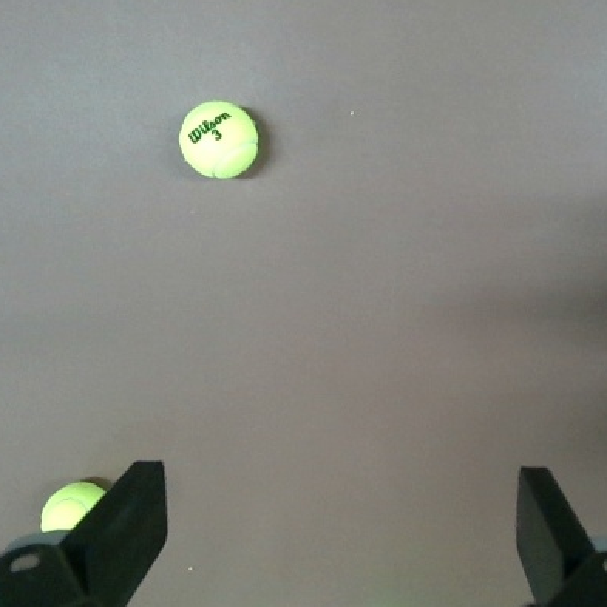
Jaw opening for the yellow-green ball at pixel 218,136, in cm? 6.7
